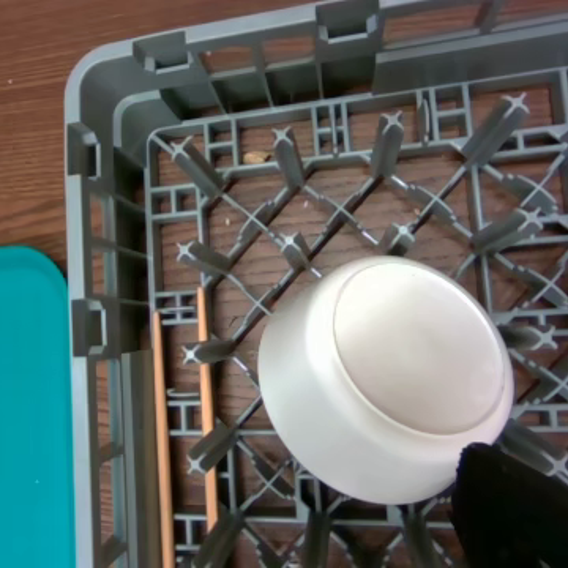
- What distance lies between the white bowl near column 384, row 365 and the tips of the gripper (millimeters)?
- 140 millimeters.
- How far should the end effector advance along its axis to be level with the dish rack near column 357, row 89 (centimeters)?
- 26.6 centimeters.
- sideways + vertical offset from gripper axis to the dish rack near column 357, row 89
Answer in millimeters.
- Right: 89 millimeters and up: 49 millimeters.
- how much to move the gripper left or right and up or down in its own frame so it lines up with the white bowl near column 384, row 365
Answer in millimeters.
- Right: 72 millimeters and down: 49 millimeters.
